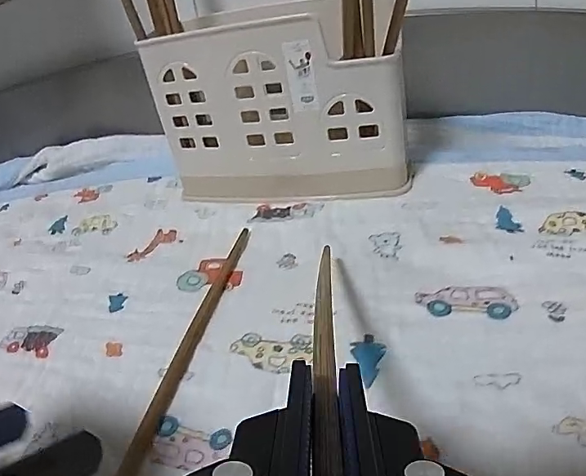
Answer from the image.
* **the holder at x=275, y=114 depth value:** 35.6 centimeters
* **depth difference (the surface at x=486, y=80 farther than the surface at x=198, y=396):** 18.8 centimeters
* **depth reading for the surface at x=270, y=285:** 30.9 centimeters
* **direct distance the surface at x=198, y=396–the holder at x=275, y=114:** 20.6 centimeters
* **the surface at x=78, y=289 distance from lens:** 34.2 centimeters
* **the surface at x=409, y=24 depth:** 42.0 centimeters
